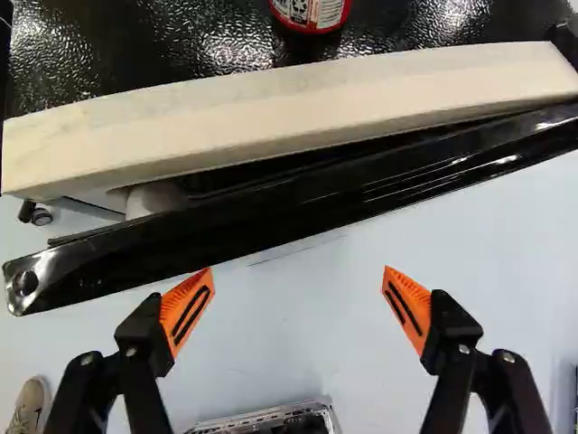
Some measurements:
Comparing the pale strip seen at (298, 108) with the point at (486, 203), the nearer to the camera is the pale strip seen at (298, 108).
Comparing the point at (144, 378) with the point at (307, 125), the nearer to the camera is the point at (144, 378).
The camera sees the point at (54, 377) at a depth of 797 millimeters.
